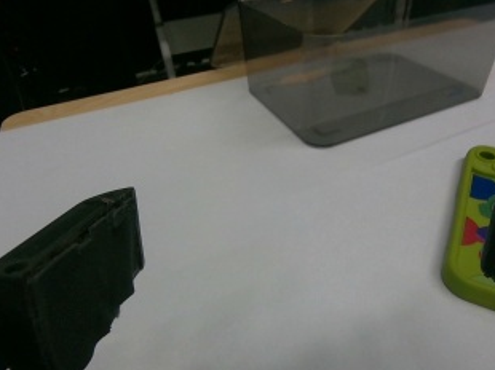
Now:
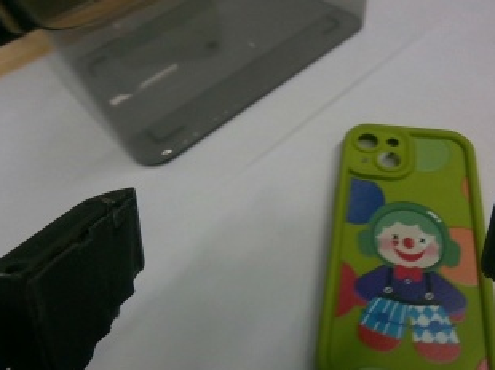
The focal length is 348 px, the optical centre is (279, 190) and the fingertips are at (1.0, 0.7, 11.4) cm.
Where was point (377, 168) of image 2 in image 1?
[494, 171]
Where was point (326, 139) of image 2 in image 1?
[450, 155]
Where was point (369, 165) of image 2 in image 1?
[488, 168]
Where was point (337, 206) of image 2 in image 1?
[462, 187]
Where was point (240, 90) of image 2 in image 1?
[383, 116]
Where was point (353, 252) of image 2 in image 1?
[475, 214]
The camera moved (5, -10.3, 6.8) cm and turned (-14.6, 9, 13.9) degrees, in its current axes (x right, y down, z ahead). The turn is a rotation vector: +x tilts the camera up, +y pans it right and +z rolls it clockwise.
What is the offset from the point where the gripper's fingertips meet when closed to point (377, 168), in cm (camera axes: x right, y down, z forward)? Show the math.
Match in image 1: (494, 171)
Lens distortion: small
Without the rotation = (494, 171) rotated by (14.6, -9, -13.9) degrees = (415, 40)
Shift in y = 40 - 168 = -128 px
Pixels from centre = 40 - 190 = -150 px
Depth = (focal length · move down - pixels from centre · move ahead) / shift = (348 · (-10.3) - (-150) · 6.8) / (-128) = (-3584.4 - (-1020)) / (-128) = -2564.4 / (-128) = 20.0 cm
Right of the camera = (x - centre x) · depth / focal length = (377 - 279) · 20.0 / 348 = 5.6 cm
Down from the camera = (y - centre y) · depth / focal length = (168 - 190) · 20.0 / 348 = -1.3 cm
From the fingertips = (right, down, depth) - fingertips = (5.6, -1.3, 20.0) - (1.0, 0.7, 11.4) = (4.6, -2.0, 8.6) cm
Between the fingers? no
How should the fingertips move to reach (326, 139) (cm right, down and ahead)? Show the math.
Match in image 1: (450, 155)
Lens distortion: small
Without the rotation = (450, 155) rotated by (14.6, -9, -13.9) degrees = (372, 32)
Shift in y = 32 - 139 = -107 px
Pixels from centre = 32 - 190 = -158 px
Depth = (focal length · move down - pixels from centre · move ahead) / shift = (348 · (-10.3) - (-158) · 6.8) / (-107) = (-3584.4 - (-1074.4)) / (-107) = -2510 / (-107) = 23.5 cm
Right of the camera = (x - centre x) · depth / focal length = (326 - 279) · 23.5 / 348 = 3.2 cm
Down from the camera = (y - centre y) · depth / focal length = (139 - 190) · 23.5 / 348 = -3.4 cm
From the fingertips = (right, down, depth) - fingertips = (3.2, -3.4, 23.5) - (1.0, 0.7, 11.4) = (2.2, -4.1, 12.1) cm
Between the fingers? no
